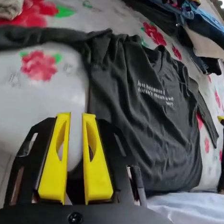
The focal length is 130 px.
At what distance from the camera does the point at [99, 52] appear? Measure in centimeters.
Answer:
35.3 centimeters
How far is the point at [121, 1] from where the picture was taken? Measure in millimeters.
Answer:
563 millimeters
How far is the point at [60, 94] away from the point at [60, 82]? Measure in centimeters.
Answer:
3.1 centimeters
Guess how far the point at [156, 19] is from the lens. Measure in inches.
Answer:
25.2 inches
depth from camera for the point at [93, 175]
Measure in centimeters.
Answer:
6.9 centimeters
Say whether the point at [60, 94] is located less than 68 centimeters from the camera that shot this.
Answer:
yes
